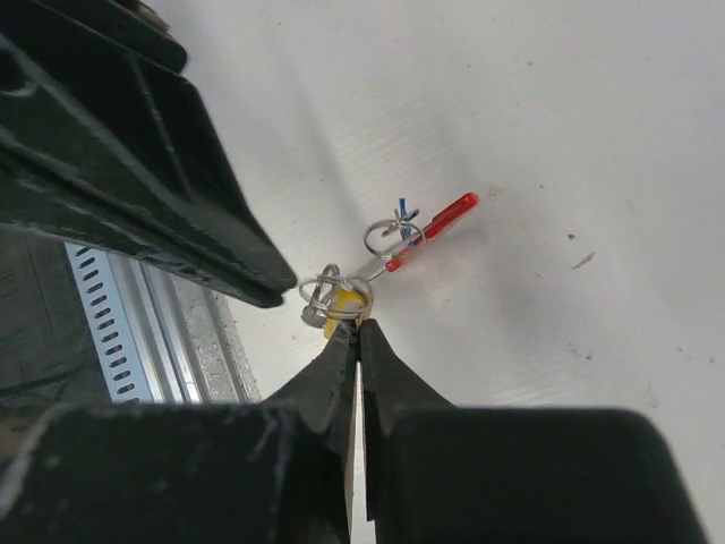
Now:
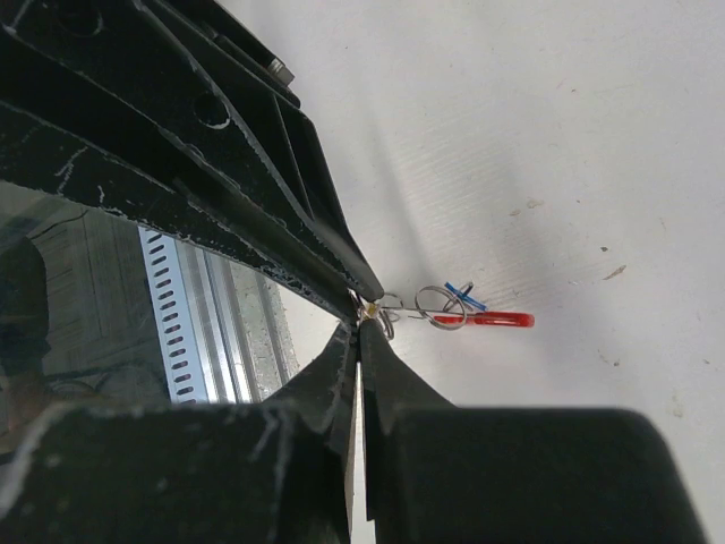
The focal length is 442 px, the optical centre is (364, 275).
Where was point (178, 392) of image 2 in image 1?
hidden
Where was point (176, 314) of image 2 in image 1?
[116, 333]
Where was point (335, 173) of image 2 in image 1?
[278, 168]
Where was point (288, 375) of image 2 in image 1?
[246, 390]
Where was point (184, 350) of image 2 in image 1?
[128, 372]
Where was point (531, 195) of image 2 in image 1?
[492, 181]
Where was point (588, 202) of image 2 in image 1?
[552, 186]
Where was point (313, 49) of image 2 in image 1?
[242, 26]
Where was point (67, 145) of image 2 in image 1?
moved
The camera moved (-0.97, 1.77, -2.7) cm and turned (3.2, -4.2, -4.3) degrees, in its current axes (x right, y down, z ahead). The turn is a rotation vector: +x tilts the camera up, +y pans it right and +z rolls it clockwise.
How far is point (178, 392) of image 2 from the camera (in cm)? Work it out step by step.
Same point in image 1: hidden, so can't triangulate
Estimated depth ≈ 38.0 cm
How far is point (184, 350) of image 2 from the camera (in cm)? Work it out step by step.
Same point in image 1: (128, 372)
Lens distortion: small
With the camera's turn undone = (128, 372) rotated by (-3.2, 4.2, 4.3) degrees = (158, 378)
Shift in y = 378 - 350 = 28 px
Pixels from centre = 378 - 275 = 103 px
Depth = (focal length × move down - pixels from centre × move ahead) / shift = (442 × 1.77 - 103 × (-2.7)) / 28 = (782.34 - (-278.1)) / 28 = 1060.44 / 28 = 37.9 cm
